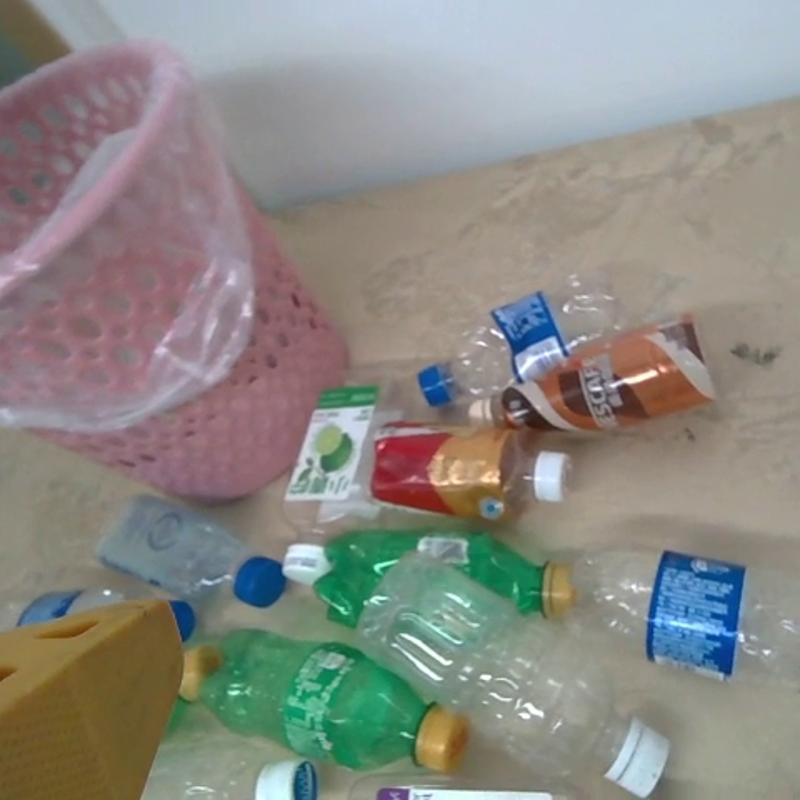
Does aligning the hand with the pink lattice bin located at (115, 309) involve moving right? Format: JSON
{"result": false}
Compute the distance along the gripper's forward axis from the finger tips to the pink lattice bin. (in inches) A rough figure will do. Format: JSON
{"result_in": 10}
